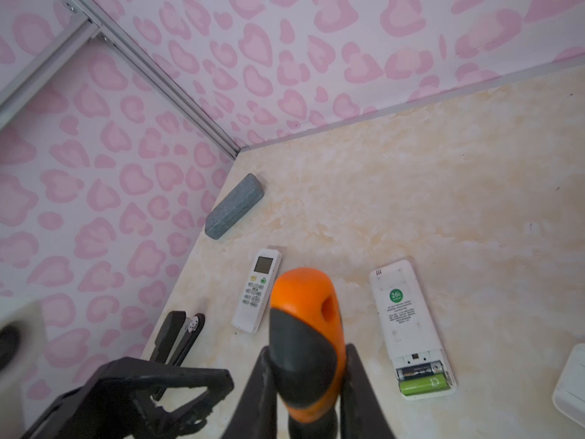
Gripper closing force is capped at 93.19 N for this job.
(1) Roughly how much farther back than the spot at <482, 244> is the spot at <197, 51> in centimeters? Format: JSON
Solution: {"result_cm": 27.8}
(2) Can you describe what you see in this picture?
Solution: An orange and black gripper is held over a beige marbled surface with a white remote, a white device with a green battery showing, a grey block and some dark items, beside walls with pink hearts.
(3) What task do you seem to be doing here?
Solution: Possibly handling remotes on a table
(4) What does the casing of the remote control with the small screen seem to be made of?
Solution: White plastic
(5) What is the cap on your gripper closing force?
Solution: 93.19 N
